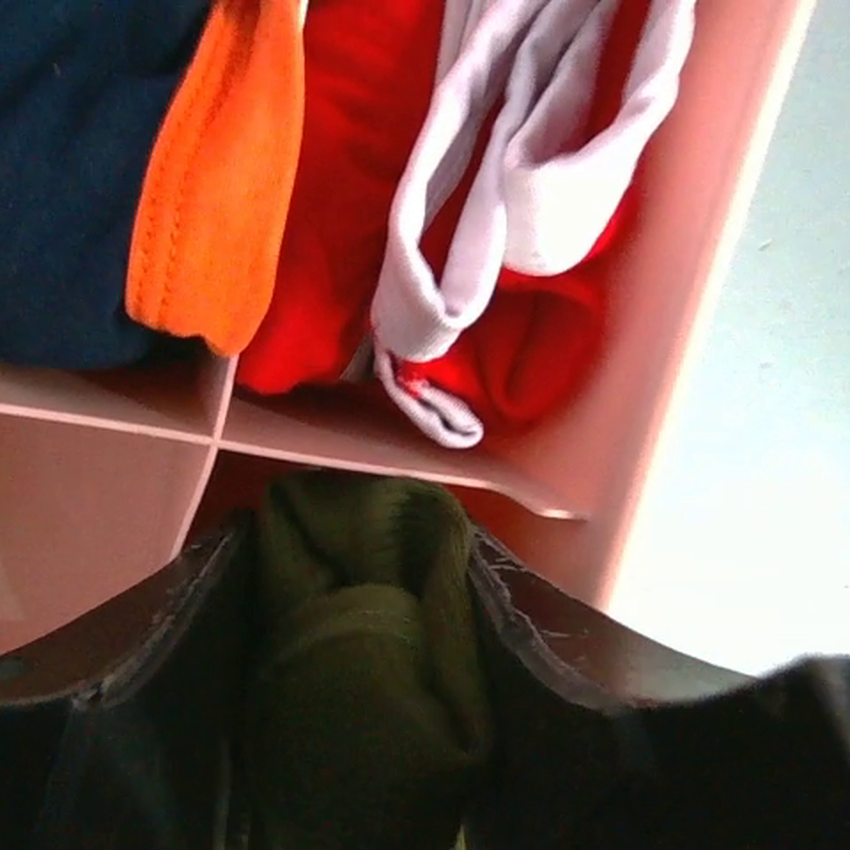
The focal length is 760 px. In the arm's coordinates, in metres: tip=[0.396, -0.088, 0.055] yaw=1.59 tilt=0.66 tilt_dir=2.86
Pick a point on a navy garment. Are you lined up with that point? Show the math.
Navy garment: at (45, 75)
Spot straight below the gripper: (337, 523)
Error right in the image ≈ -0.044 m
Error up in the image ≈ 0.075 m
Image right, in the arm's axes = (cos(yaw), sin(yaw)) = (cos(1.59), sin(1.59)) = (-0.019, 1.000)
Image up, in the arm's axes = (-sin(yaw), cos(yaw)) = (-1.000, -0.019)
Move = error right * image right + error up * image up = -0.044 * (-0.019, 1.000) + 0.075 * (-1.000, -0.019) = (-0.074, -0.045) m
Target = tip + move = (0.396, -0.088) + (-0.074, -0.045) = (0.322, -0.133) m
Length of the move = sqrt((-0.074)^2 + (-0.045)^2) = 0.087 m
Lined up (within 0.02 m)? 0.087 >= 0.02, so no
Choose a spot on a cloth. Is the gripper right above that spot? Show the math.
Cloth: at (369, 712)
Spot straight below the gripper: (337, 523)
Error right in the image ≈ -0.009 m (measured parallel to the ground, though from here the point appears right of the landing spot)
Error up in the image ≈ -0.004 m
Image right, in the arm's axes = (cos(yaw), sin(yaw)) = (cos(1.59), sin(1.59)) = (-0.019, 1.000)
Image up, in the arm's axes = (-sin(yaw), cos(yaw)) = (-1.000, -0.019)
Move = error right * image right + error up * image up = -0.009 * (-0.019, 1.000) + (-0.004) * (-1.000, -0.019) = (0.004, -0.009) m
Target = tip + move = (0.396, -0.088) + (0.004, -0.009) = (0.400, -0.097) m
Length of the move = sqrt(0.004^2 + (-0.009)^2) = 0.010 m
Lined up (within 0.02 m)? 0.010 < 0.02, so yes
